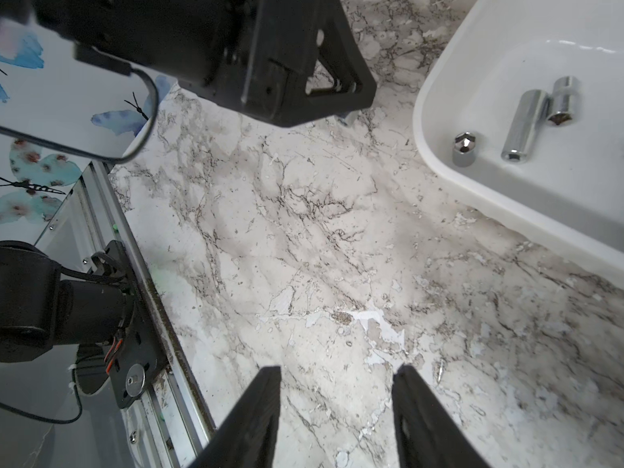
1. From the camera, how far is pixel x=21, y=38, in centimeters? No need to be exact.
~39cm
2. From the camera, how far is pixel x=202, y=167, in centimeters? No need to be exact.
~37cm
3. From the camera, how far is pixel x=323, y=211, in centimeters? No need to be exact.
~26cm
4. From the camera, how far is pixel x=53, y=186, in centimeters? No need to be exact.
~50cm
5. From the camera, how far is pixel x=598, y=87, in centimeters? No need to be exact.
~18cm
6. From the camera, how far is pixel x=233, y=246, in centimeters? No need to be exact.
~31cm
